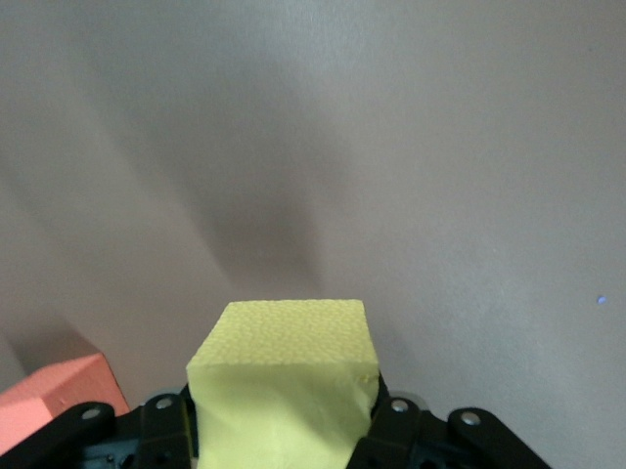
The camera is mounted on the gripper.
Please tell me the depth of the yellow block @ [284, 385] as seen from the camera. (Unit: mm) approx. 116 mm
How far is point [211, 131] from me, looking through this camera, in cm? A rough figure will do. approx. 25 cm
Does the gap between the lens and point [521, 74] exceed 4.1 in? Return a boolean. true
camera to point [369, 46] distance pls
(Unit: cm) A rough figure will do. approx. 23 cm
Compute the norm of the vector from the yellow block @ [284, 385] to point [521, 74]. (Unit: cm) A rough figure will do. approx. 22 cm
